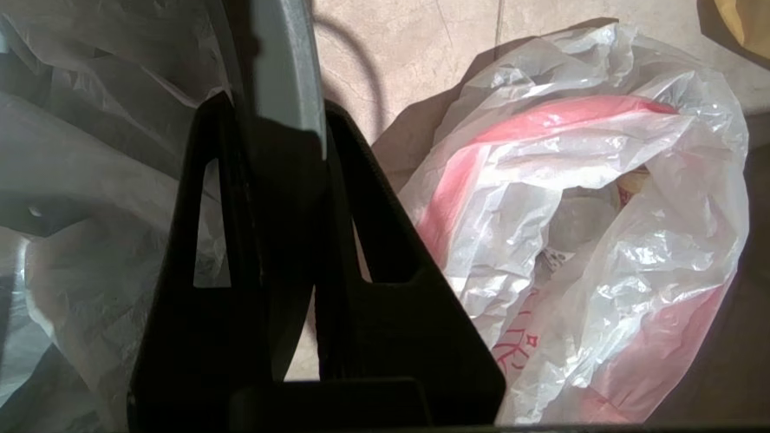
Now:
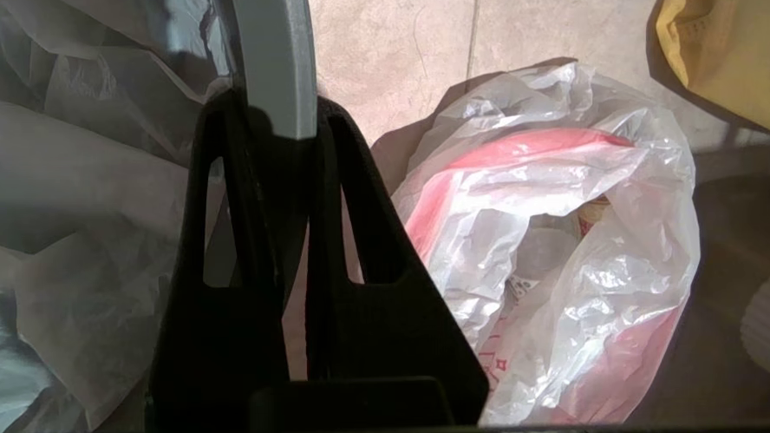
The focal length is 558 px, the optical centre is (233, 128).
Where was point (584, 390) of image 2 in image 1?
[618, 370]
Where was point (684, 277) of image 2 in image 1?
[730, 253]
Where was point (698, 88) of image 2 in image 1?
[755, 46]
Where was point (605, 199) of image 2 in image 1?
[646, 169]
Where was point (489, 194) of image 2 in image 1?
[518, 167]
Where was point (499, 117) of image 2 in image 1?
[530, 86]
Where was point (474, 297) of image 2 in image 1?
[503, 273]
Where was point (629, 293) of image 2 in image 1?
[669, 270]
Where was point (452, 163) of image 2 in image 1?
[478, 136]
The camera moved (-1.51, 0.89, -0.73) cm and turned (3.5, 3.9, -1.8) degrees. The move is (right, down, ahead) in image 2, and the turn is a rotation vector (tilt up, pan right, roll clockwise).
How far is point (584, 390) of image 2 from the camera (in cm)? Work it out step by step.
In image 1: (618, 370)
Lens distortion: small
Corrected for the turn = (618, 370) rotated by (-3.5, -3.9, 1.8) degrees = (566, 411)
Disparity in y = 411 - 390 = 21 px
Pixels from centre = 411 - 128 = 283 px
Depth = (focal length * move down - pixels from centre * move ahead) / disparity = (558 * 0.89 - 283 * (-0.73)) / 21 = (496.62 - (-206.59)) / 21 = 703.21 / 21 = 33.5 cm
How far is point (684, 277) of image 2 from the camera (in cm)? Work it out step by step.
In image 1: (730, 253)
Lens distortion: small
Corrected for the turn = (730, 253) rotated by (-3.5, -3.9, 1.8) degrees = (668, 296)
Disparity in y = 296 - 277 = 19 px
Pixels from centre = 296 - 128 = 168 px
Depth = (focal length * move down - pixels from centre * move ahead) / disparity = (558 * 0.89 - 168 * (-0.73)) / 19 = (496.62 - (-122.64)) / 19 = 619.26 / 19 = 32.6 cm
